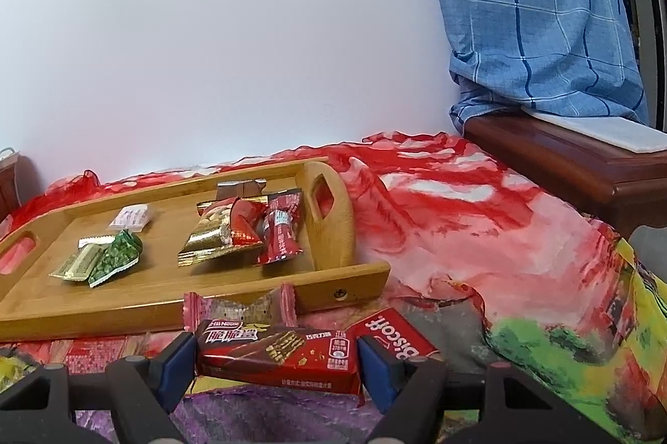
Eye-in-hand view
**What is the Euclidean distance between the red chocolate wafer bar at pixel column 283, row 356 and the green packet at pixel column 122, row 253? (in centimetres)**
around 20.5 centimetres

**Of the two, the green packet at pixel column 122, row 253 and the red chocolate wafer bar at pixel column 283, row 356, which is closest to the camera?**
the red chocolate wafer bar

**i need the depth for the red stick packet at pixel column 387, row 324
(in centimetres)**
around 20.4 centimetres

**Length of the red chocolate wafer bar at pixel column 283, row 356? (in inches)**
around 2.2 inches

